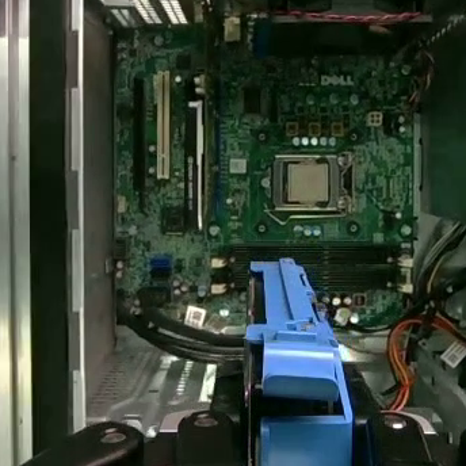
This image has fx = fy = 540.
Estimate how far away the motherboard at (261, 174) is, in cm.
44.4
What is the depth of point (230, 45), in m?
0.439
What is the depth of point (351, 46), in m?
0.362
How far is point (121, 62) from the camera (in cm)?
43.7
